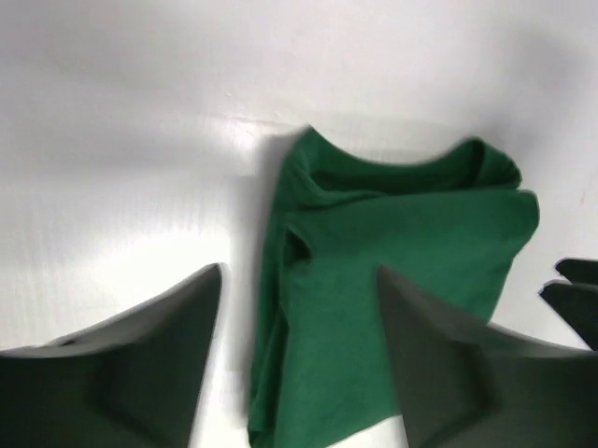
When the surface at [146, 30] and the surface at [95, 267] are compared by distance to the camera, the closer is the surface at [146, 30].
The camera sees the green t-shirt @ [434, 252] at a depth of 23.6 centimetres.
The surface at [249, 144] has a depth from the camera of 20.3 centimetres.
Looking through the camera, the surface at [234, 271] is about 23.0 centimetres away.
